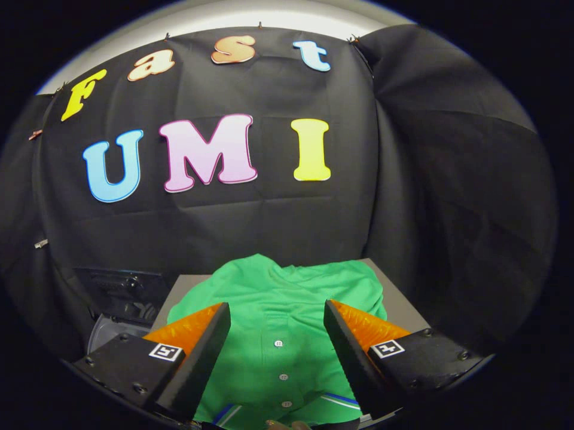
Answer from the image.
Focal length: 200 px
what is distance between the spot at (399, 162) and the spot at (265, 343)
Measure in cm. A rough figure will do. 86
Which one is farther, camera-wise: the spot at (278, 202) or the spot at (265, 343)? spot at (278, 202)
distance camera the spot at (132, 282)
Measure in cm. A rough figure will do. 31
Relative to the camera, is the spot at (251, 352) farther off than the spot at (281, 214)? Nope
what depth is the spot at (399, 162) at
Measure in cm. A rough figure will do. 72
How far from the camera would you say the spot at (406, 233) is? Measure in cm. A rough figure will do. 74
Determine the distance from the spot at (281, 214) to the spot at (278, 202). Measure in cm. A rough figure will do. 6
